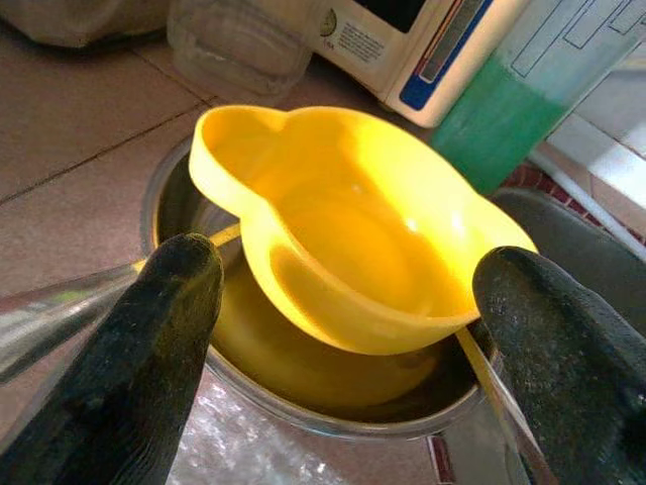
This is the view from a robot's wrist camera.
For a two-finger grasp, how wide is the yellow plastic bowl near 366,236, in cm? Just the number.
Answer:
11.6
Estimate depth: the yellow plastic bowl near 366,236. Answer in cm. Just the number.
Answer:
20.4
